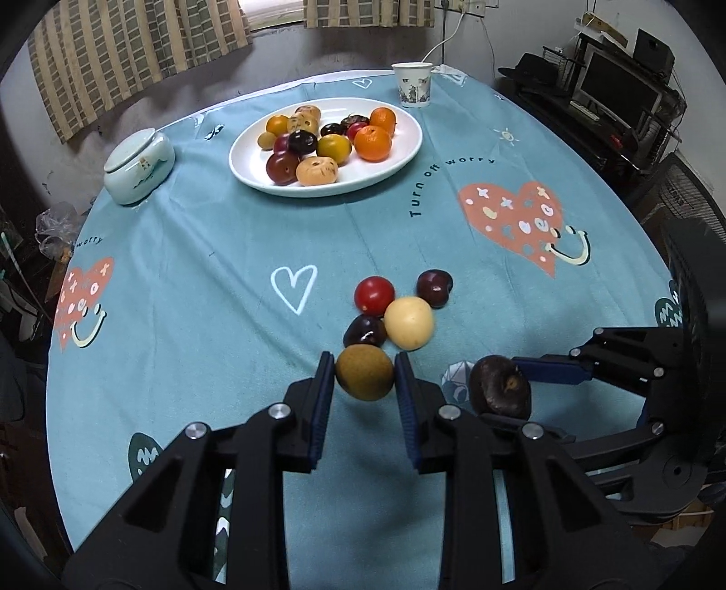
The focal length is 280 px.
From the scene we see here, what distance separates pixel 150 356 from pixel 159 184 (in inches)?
11.51

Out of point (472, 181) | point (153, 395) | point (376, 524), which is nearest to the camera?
point (376, 524)

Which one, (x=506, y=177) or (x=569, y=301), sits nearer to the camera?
(x=569, y=301)

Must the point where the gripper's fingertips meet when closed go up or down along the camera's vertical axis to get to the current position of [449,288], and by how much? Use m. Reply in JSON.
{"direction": "up", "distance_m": 0.035}

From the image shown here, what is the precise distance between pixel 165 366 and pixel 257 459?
8.13 inches

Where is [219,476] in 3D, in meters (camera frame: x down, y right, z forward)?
(0.055, -0.042, 0.060)

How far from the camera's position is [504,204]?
0.284m

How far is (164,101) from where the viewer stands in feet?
2.226

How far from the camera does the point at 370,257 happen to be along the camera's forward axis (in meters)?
0.250

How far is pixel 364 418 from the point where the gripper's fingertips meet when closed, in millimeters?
77

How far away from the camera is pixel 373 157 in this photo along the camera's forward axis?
1.012 ft

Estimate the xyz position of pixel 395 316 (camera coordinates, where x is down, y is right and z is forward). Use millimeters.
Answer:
(20, 23, 193)

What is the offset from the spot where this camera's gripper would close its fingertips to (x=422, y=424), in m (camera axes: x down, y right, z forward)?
(0.006, 0.018, -0.056)

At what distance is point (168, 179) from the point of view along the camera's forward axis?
340 mm

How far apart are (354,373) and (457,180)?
274mm

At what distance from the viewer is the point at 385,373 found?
12.2 centimetres

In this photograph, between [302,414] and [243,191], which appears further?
[243,191]

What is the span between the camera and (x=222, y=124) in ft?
1.349

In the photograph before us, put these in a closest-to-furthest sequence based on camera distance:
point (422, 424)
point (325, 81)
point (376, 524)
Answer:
1. point (422, 424)
2. point (376, 524)
3. point (325, 81)

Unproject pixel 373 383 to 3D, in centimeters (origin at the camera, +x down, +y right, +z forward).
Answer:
(4.3, 0.5, 12.1)

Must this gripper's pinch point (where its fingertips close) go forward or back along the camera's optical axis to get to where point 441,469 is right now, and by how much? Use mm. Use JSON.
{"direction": "back", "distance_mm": 64}

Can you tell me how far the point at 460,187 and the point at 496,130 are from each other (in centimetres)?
18.7

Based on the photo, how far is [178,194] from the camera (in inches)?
12.37

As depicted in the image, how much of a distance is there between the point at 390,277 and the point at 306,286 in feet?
0.240

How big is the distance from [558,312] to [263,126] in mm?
451

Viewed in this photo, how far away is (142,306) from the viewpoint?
0.226 m

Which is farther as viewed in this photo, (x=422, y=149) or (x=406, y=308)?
(x=422, y=149)
